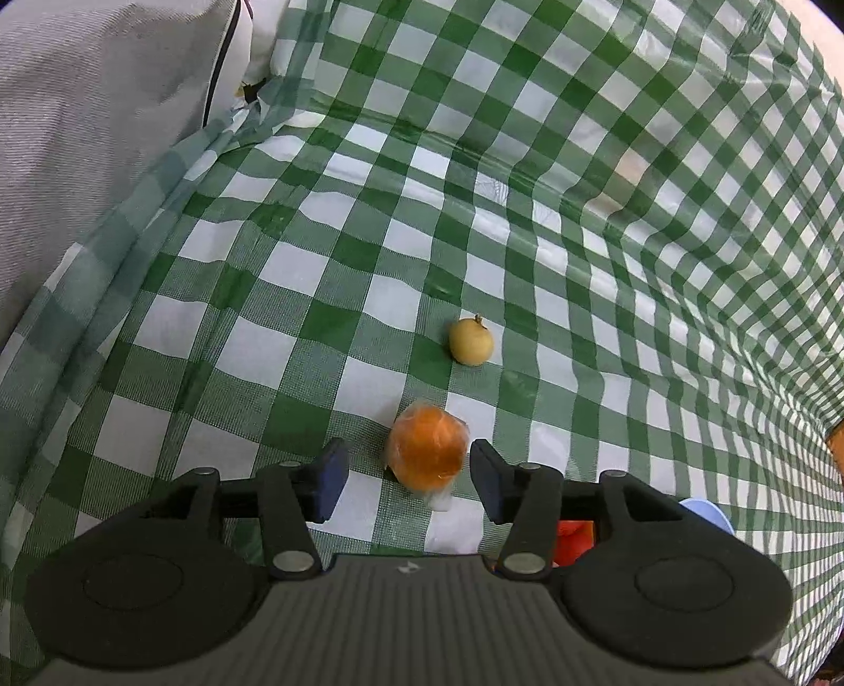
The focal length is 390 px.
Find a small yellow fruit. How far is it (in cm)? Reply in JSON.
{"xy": [470, 339], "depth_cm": 22.2}
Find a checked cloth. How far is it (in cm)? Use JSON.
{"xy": [613, 179], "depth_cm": 33.7}
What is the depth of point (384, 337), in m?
0.218
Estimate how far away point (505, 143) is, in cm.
32.6
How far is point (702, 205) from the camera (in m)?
0.333
